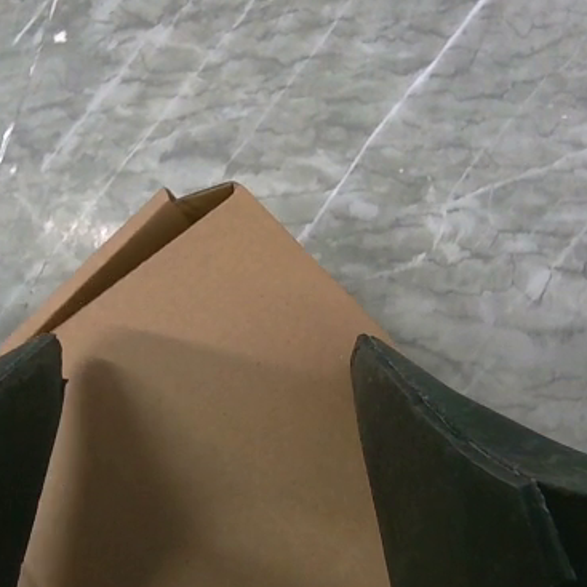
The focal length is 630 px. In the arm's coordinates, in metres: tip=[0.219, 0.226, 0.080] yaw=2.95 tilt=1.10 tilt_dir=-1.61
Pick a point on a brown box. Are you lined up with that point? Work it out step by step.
Brown box: at (207, 530)
Spot straight below the gripper: (214, 355)
Offset right in the image ≈ -0.001 m
Offset up in the image ≈ -0.041 m
Image right, in the arm's axes = (cos(yaw), sin(yaw)) = (cos(2.95), sin(2.95)) = (-0.982, 0.190)
Image up, in the arm's axes = (-sin(yaw), cos(yaw)) = (-0.190, -0.982)
Move = offset right · image right + offset up · image up = -0.001 · (-0.982, 0.190) + (-0.041) · (-0.190, -0.982) = (0.009, 0.040) m
New position = tip + move = (0.219, 0.226) + (0.009, 0.040) = (0.228, 0.266) m
Length of the move = √(0.009² + 0.040²) = 0.041 m
Lined up (within 0.02 m)? 0.041 ≥ 0.02, so no
